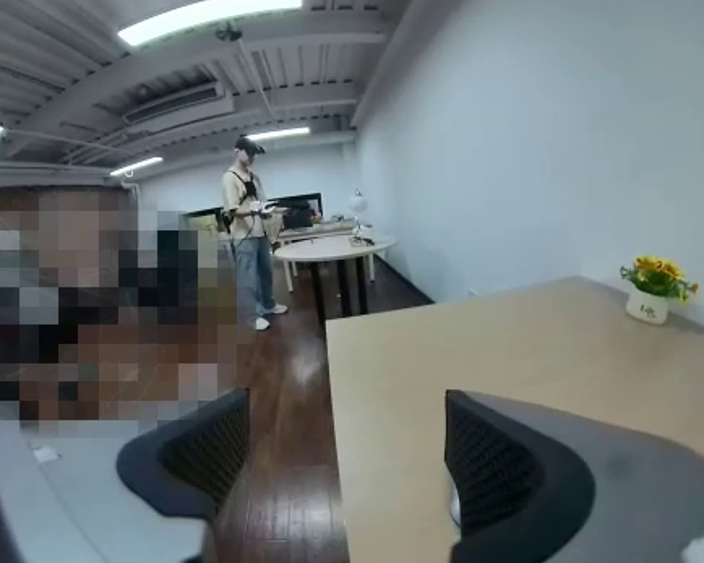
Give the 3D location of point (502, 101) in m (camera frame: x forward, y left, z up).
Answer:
(0.991, -0.794, 0.945)

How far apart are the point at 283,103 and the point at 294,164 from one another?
1772 mm

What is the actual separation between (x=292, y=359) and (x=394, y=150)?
2.632 metres

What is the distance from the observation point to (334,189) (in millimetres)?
5765

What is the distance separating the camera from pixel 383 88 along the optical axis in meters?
2.682

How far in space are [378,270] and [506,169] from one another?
3.119m

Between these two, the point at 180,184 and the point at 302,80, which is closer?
the point at 302,80

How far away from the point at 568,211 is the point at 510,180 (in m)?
0.403

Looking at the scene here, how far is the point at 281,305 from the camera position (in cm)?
287.5

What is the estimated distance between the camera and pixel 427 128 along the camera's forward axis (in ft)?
6.174

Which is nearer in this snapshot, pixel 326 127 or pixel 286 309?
pixel 286 309

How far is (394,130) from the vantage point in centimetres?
264.5

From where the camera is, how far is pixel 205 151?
5.015 metres

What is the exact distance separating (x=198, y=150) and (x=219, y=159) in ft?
2.192

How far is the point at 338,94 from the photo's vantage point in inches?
151.13

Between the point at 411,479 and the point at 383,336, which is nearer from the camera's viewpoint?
the point at 411,479

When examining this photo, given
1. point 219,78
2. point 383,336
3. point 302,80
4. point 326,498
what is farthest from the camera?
point 302,80

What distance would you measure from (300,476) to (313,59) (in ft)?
15.262

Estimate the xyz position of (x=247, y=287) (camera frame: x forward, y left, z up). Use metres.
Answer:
(2.408, 1.081, -0.069)

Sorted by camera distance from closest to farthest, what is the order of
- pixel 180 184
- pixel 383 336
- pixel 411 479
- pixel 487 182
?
pixel 411 479
pixel 383 336
pixel 487 182
pixel 180 184

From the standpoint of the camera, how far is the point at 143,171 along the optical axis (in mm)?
4838

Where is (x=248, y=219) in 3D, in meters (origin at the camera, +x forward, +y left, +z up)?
(2.270, 1.020, 0.610)

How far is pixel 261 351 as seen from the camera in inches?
79.35
